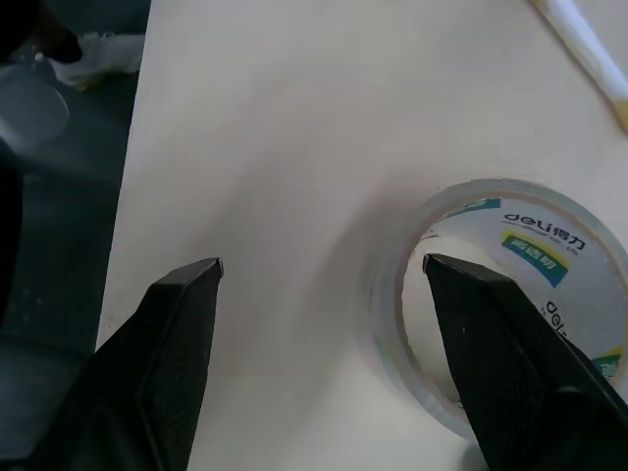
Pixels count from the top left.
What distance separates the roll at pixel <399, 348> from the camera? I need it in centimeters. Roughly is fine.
11 cm.
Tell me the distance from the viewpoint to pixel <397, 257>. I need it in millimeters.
115 mm.
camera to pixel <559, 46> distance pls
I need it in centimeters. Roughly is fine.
20 cm.
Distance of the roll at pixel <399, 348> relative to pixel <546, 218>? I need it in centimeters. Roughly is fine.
7 cm.
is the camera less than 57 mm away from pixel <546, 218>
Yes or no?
No.
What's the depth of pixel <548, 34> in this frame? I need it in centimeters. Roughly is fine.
20 cm.
